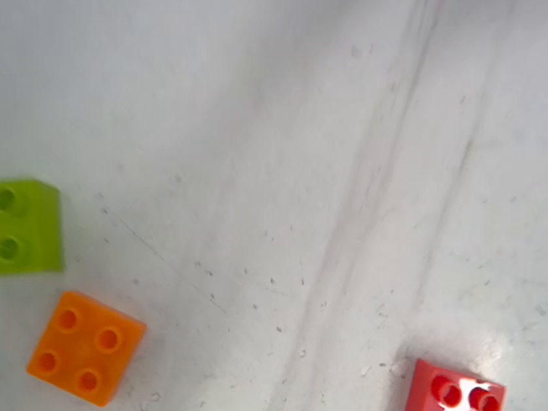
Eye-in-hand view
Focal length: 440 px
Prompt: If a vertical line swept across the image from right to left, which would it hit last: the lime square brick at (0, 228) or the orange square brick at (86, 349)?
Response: the lime square brick

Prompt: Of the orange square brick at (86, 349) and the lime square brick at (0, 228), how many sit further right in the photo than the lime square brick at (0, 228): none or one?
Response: one

